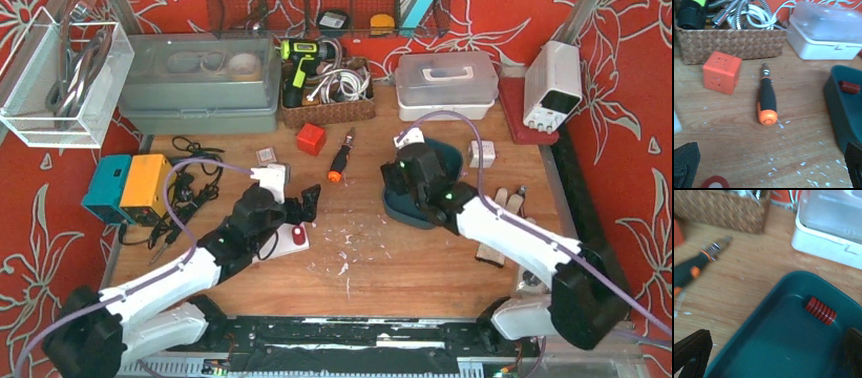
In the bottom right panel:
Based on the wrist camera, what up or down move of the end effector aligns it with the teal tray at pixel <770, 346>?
Down: 12.9 cm
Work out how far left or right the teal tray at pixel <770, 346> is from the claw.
Left: 1.3 cm
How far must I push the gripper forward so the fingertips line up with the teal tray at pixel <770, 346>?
10.1 cm
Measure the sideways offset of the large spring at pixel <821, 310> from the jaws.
Right: 7.5 cm
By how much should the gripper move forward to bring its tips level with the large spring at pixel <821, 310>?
14.9 cm
